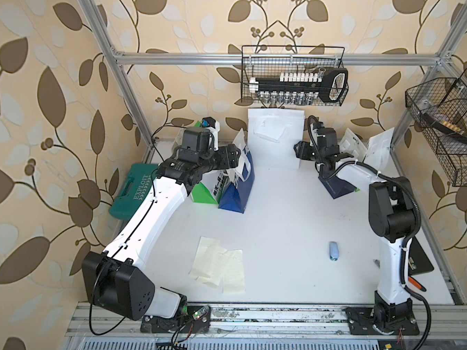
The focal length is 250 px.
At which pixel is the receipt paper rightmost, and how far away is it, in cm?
(322, 273), 84.4 cm
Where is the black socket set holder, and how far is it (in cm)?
(329, 85), 85.1 cm
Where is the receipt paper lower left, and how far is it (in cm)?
(233, 268), 85.9 cm
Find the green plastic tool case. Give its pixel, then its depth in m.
(136, 173), 1.050 m
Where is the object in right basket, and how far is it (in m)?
(450, 128), 0.764 m
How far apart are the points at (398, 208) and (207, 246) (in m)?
0.623
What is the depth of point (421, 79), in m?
1.007
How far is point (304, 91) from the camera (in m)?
0.874
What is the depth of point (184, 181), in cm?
53.0
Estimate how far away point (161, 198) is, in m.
0.501
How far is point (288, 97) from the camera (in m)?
0.896
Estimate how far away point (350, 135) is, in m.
0.887
